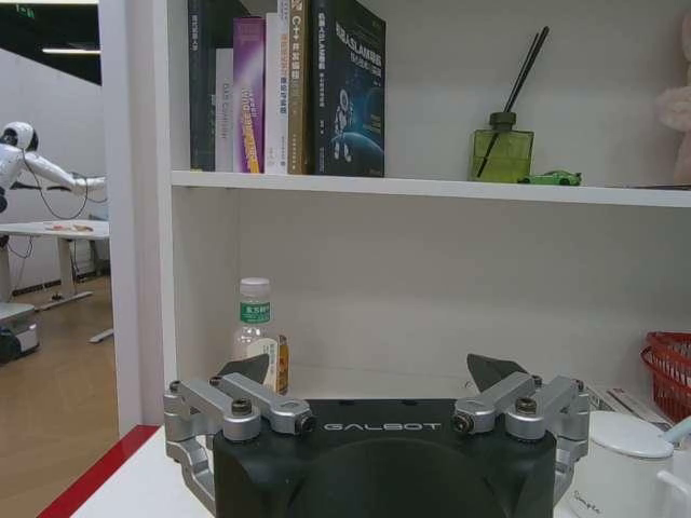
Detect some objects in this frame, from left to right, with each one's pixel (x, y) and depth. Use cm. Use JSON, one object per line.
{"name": "book", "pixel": [209, 22], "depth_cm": 55.7}
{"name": "book", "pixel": [224, 114], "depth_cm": 58.3}
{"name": "book", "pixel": [248, 32], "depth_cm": 55.2}
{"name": "clear plastic bottle", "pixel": [255, 312], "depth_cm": 57.1}
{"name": "book", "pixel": [275, 103], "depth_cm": 55.2}
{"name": "book", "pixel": [299, 144], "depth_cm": 54.4}
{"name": "book", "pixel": [349, 40], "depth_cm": 59.0}
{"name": "green reed diffuser", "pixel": [501, 153], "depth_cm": 66.9}
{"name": "green toy car", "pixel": [555, 177], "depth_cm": 55.8}
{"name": "white mug", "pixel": [624, 473], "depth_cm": 40.4}
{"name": "red plastic basket", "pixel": [667, 355], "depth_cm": 63.9}

